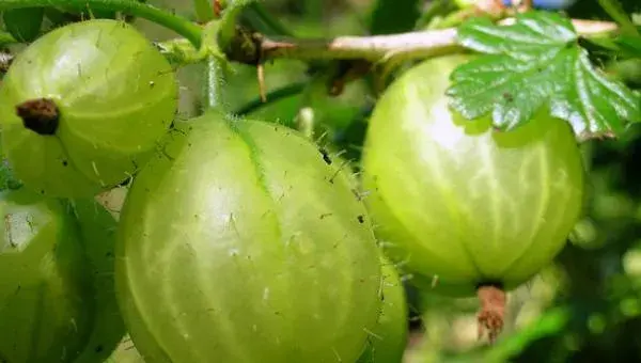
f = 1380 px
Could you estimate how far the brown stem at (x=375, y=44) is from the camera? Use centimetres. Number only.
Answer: 13.2
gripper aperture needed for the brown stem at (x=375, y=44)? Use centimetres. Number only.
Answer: 0.2
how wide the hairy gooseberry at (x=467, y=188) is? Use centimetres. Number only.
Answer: 2.0
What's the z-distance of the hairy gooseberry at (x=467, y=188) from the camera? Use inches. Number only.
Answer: 4.5
